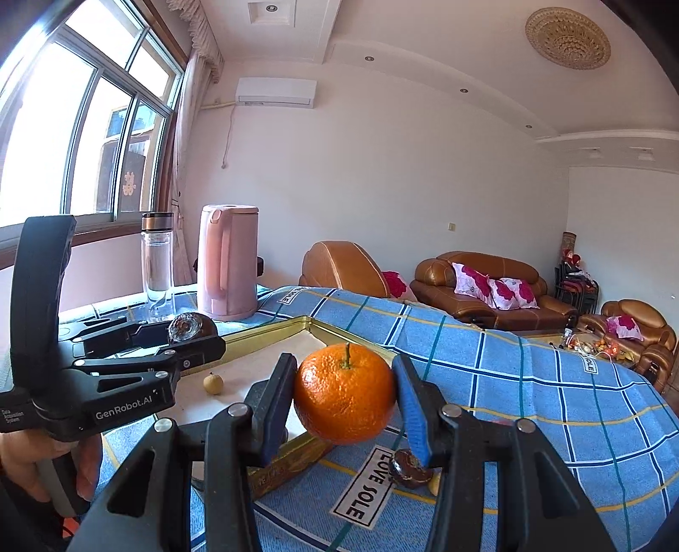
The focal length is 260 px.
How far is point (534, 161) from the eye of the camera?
105.28 inches

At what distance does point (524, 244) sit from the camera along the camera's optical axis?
2.947m

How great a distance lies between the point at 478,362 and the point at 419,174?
262.0 centimetres

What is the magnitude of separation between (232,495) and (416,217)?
2835 millimetres

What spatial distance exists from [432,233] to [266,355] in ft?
8.806

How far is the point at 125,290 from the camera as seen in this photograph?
4.146 feet

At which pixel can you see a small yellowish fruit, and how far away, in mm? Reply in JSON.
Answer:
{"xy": [213, 382], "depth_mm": 257}

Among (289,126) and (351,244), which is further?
(289,126)

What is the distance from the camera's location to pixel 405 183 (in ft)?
8.223

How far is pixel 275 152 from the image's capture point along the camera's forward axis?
7.219 ft

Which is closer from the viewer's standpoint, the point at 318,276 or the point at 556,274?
the point at 318,276

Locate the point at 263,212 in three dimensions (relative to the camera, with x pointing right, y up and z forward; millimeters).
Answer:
(-765, 770, 2351)

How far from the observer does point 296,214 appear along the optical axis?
2413mm

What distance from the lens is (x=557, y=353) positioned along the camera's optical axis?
327 mm

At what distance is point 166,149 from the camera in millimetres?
1610

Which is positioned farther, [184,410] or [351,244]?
[351,244]

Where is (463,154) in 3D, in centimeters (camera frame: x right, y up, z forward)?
(141.5, 161.6, 251.8)

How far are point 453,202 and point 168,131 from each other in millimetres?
2989
